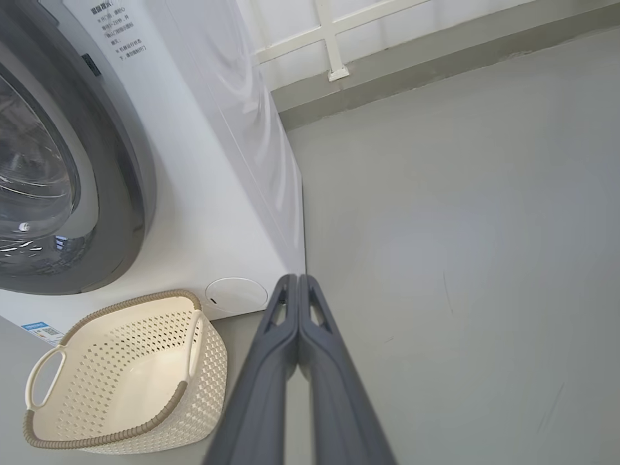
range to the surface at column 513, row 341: 40 cm
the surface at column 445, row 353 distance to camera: 41 cm
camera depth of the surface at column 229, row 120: 37 cm
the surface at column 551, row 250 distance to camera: 47 cm
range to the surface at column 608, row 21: 82 cm
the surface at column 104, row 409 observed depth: 51 cm
